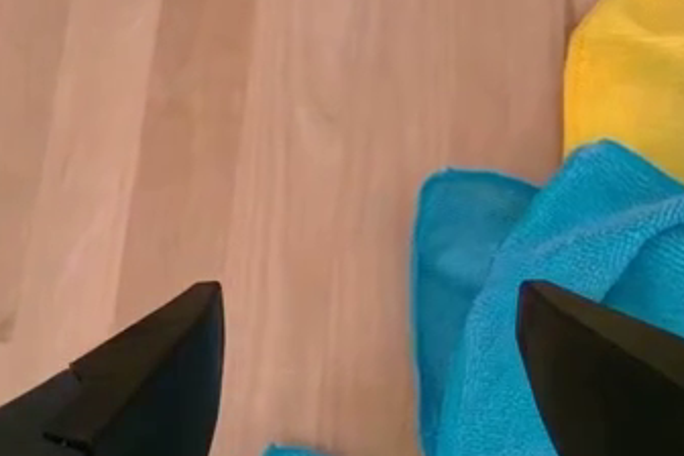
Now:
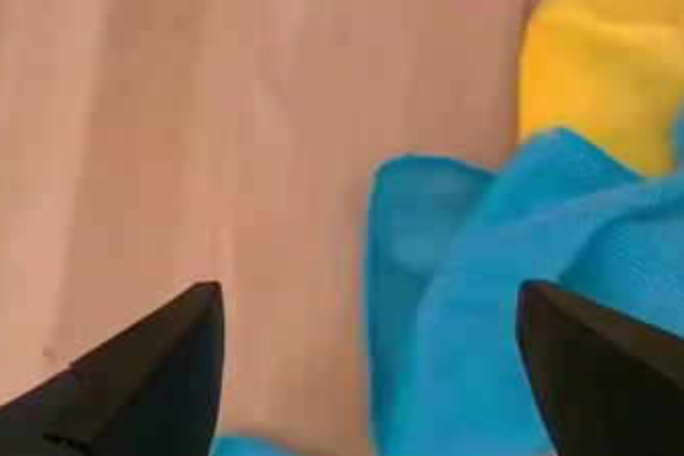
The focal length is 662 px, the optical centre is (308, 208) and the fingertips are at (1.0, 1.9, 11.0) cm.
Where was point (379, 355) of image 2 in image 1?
[427, 367]
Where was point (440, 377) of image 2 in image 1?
[487, 388]
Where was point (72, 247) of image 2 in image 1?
[126, 260]
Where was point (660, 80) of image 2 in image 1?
out of view
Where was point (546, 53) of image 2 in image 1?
[590, 66]
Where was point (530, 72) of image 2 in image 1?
[574, 85]
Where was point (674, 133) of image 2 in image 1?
out of view
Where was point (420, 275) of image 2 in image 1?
[466, 288]
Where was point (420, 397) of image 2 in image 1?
[467, 409]
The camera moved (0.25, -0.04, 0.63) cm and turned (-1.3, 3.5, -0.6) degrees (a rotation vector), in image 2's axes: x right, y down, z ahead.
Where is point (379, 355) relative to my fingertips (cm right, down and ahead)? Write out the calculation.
Match in image 1: (427, 367)
Lens distortion: small
With the camera's turn undone = (427, 367) rotated by (1.3, -3.5, 0.6) degrees = (384, 351)
Parallax in x = 384 − 379 = 5 px, too small to triangulate
Depth ≈ 25.1 cm
Right of the camera = (x − centre x) × depth / focal length = (379 − 308) × 25.1 / 662 = 2.7 cm
Down from the camera = (y − centre y) × depth / focal length = (355 − 208) × 25.1 / 662 = 5.6 cm
From the fingertips = (right, down, depth) − fingertips = (2.7, 5.6, 25.1) − (1.0, 1.9, 11.0) = (1.7, 3.7, 14.1) cm
Between the fingers? no
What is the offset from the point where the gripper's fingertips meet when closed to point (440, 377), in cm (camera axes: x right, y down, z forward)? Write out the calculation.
Match in image 1: (487, 388)
Lens distortion: small
With the camera's turn undone = (487, 388) rotated by (1.3, -3.5, 0.6) degrees = (442, 371)
Parallax in y = 371 − 377 = -6 px, too small to triangulate
Depth ≈ 23.3 cm
Right of the camera = (x − centre x) × depth / focal length = (440 − 308) × 23.3 / 662 = 4.6 cm
Down from the camera = (y − centre y) × depth / focal length = (377 − 208) × 23.3 / 662 = 5.9 cm
From the fingertips = (right, down, depth) − fingertips = (4.6, 5.9, 23.3) − (1.0, 1.9, 11.0) = (3.6, 4.0, 12.3) cm
Between the fingers? no
